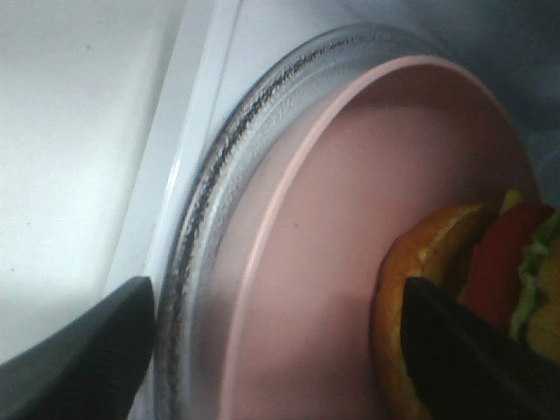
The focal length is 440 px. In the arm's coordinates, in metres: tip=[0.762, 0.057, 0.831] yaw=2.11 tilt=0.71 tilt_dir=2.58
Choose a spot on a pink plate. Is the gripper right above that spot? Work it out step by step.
Pink plate: pixel (350, 246)
Where the gripper would land: (225, 284)
Offset right in the image ≈ 0.061 m
Offset up in the image ≈ 0.006 m
Image right, in the arm's axes = (cos(yaw), sin(yaw)) = (cos(2.11), sin(2.11)) = (-0.513, 0.858)
Image up, in the arm's axes = (-sin(yaw), cos(yaw)) = (-0.858, -0.513)
Move = offset right × image right + offset up × image up = 0.061 × (-0.513, 0.858) + 0.006 × (-0.858, -0.513) = (-0.036, 0.049) m
New position = tip + move = (0.762, 0.057) + (-0.036, 0.049) = (0.726, 0.106) m
Distance to move = √((-0.036)² + 0.049²) = 0.061 m
Lined up (within 0.02 m)? 0.061 ≥ 0.02, so no
